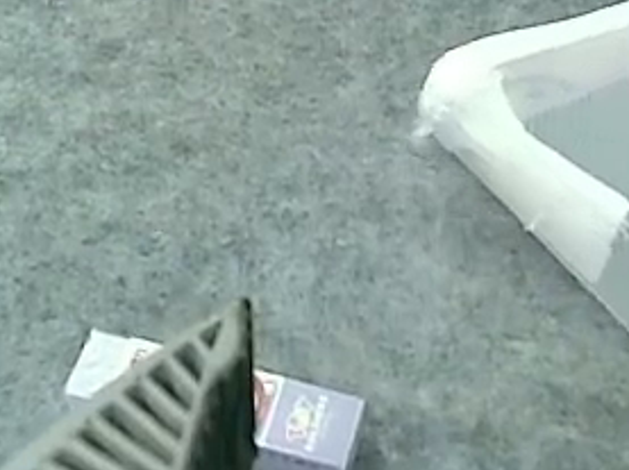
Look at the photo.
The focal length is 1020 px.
Input: I'd like the distance from the camera to point (432, 255). A rough figure will do.
Output: 23 cm.
Input: Is it point (534, 162) or point (223, 380) that's farther from the camera?
Output: Point (534, 162).
Input: How far off is point (287, 446) from point (534, 162)? A rough figure will do.
Output: 9 cm.
Input: What distance separates point (387, 225) from point (532, 337)? A rough figure will do.
Output: 4 cm.
Input: Let me check the distance from point (48, 21) to point (223, 380). A rough figure will do.
Output: 18 cm.
